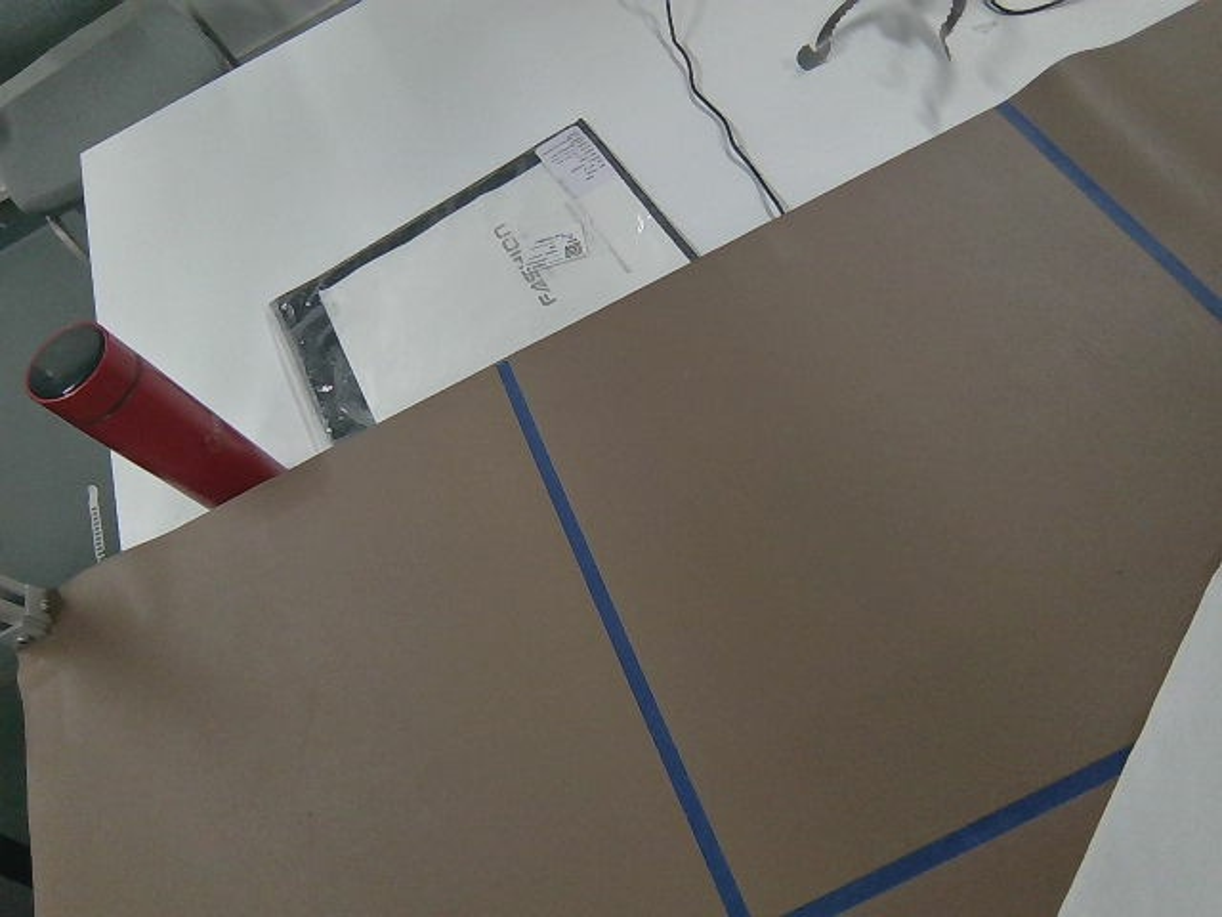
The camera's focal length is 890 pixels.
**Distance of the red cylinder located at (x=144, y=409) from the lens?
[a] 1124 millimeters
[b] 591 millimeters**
b

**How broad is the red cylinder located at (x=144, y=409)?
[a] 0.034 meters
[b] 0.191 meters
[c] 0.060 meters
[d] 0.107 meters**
c

